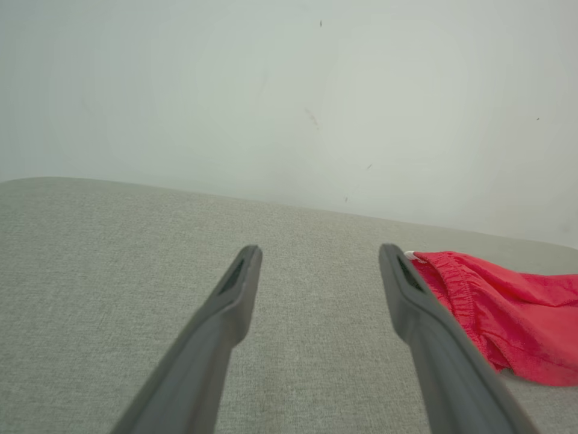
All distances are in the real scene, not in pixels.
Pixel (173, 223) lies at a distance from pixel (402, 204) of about 53 cm.
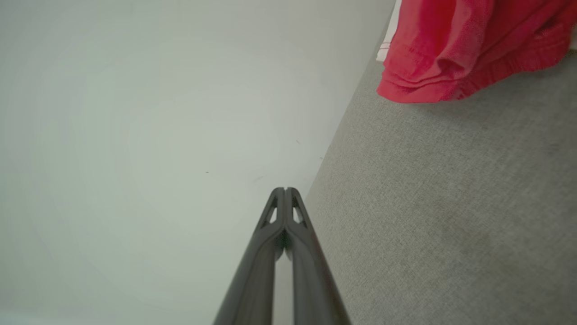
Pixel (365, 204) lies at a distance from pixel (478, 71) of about 14 cm.
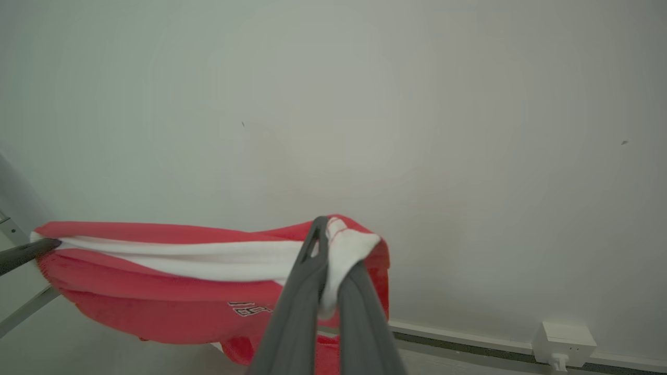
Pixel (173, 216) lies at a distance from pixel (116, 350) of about 29 cm.
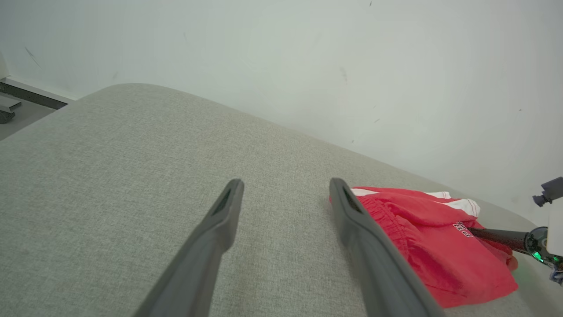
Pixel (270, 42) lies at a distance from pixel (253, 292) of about 52 cm.
